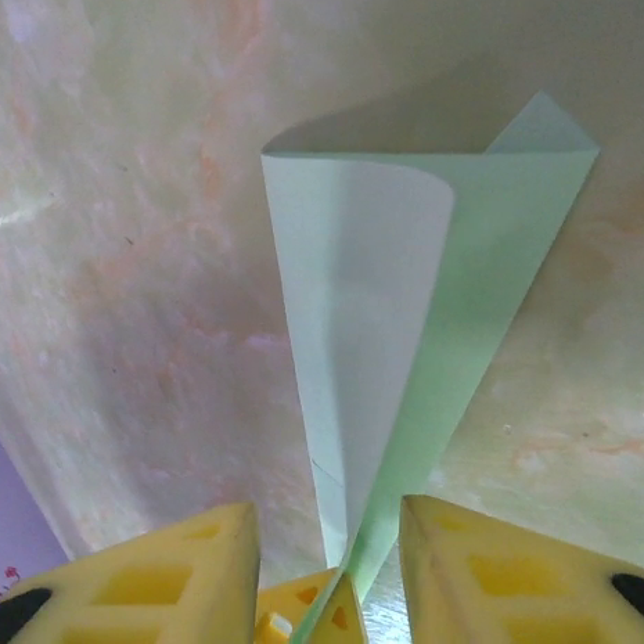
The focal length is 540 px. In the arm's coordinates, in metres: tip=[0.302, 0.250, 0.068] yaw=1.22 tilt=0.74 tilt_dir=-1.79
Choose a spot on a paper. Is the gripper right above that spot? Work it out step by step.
Paper: at (412, 255)
Spot straight below the gripper: (478, 379)
Offset right in the picture ≈ -0.018 m
Offset up in the picture ≈ 0.028 m
Picture right, in the arm's axes = (cos(yaw), sin(yaw)) = (cos(1.22), sin(1.22)) = (0.344, 0.939)
Picture up, in the arm's axes = (-sin(yaw), cos(yaw)) = (-0.939, 0.344)
Move = offset right * picture right + offset up * picture up = -0.018 * (0.344, 0.939) + 0.028 * (-0.939, 0.344) = (-0.032, -0.007) m
New position = tip + move = (0.302, 0.250) + (-0.032, -0.007) = (0.270, 0.243) m
Distance to move = sqrt((-0.032)^2 + (-0.007)^2) = 0.033 m
Lined up (within 0.02 m)? 0.033 >= 0.02, so no
